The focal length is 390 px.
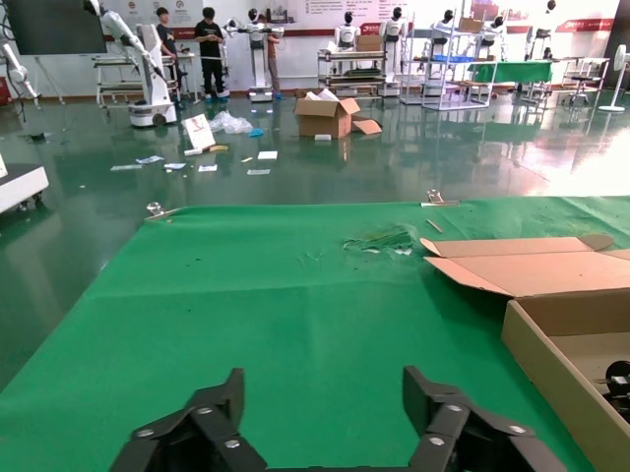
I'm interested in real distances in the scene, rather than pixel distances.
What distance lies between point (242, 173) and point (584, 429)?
10.086 feet

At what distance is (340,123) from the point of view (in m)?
3.91

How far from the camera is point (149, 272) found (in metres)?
0.58

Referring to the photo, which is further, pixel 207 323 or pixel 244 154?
pixel 244 154

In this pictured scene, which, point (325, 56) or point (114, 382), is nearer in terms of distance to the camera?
point (114, 382)

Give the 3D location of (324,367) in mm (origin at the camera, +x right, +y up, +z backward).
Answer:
(13, -140, -405)

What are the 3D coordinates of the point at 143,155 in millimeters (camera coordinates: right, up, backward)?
(-1576, 730, -3585)

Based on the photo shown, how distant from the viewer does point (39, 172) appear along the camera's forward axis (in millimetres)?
2599

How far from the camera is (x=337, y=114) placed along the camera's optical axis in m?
3.86

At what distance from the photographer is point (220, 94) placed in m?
5.58

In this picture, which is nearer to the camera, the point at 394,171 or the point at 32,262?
the point at 32,262

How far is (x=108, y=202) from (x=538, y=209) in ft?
8.76

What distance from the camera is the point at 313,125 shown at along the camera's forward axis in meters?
3.91

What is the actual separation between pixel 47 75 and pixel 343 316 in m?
6.56

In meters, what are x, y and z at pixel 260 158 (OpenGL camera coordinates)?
(-0.470, 0.682, -3.499)

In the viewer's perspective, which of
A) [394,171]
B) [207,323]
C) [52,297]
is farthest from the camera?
[394,171]

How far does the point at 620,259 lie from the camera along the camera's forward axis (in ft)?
1.81

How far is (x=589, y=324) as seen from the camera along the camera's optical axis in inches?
16.89

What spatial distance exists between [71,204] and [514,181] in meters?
3.18

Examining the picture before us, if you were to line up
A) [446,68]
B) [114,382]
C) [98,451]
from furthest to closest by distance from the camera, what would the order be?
[446,68], [114,382], [98,451]

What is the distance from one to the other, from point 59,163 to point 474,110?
15.067 ft

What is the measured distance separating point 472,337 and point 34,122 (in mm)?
5714

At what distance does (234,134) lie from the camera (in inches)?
167.31
